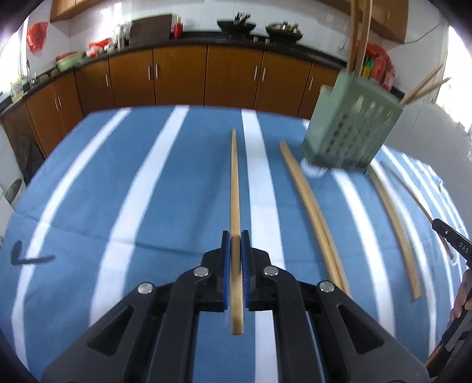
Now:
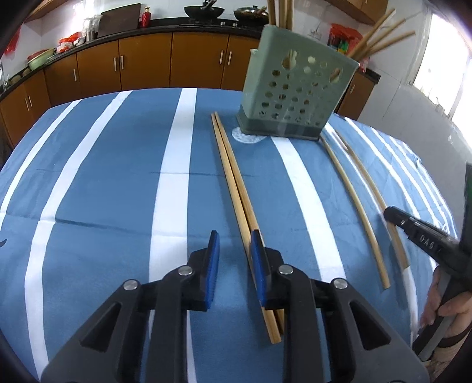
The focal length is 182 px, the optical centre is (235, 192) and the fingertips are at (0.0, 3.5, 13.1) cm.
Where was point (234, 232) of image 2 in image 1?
[317, 257]
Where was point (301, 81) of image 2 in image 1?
[362, 123]
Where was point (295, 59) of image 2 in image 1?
[361, 105]
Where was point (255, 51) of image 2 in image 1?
[327, 92]
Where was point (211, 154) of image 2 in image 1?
[289, 186]
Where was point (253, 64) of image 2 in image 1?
[323, 103]
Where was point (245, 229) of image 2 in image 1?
[327, 255]
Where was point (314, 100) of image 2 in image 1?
[368, 138]
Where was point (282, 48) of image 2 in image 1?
[354, 95]
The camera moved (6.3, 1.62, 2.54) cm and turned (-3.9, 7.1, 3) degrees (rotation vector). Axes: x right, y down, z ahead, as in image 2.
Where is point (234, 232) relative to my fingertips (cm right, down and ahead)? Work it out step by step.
Same point in image 1: (317, 257)
Lens distortion: too large to triangulate
Depth ≈ 13.8 cm
Right of the camera = (x − centre x) × depth ÷ focal length = (234 − 235) × 13.8 ÷ 182 = -0.1 cm
Down from the camera = (y − centre y) × depth ÷ focal length = (232 − 192) × 13.8 ÷ 182 = 3.0 cm
Offset = (right, down, depth) − fingertips = (-0.1, 3.0, 13.8) − (0.0, 3.5, 13.1) = (-0.1, -0.5, 0.7) cm
Between the fingers? maybe
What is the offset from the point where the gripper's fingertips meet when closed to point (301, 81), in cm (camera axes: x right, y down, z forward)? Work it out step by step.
Same point in image 1: (362, 123)
Lens distortion: too large to triangulate
Depth ≈ 17.1 cm
Right of the camera ≈ 7.6 cm
Down from the camera ≈ -12.9 cm
Offset = (right, down, depth) − fingertips = (7.6, -12.9, 17.1) − (0.0, 3.5, 13.1) = (7.6, -16.4, 4.0) cm
Between the fingers? no
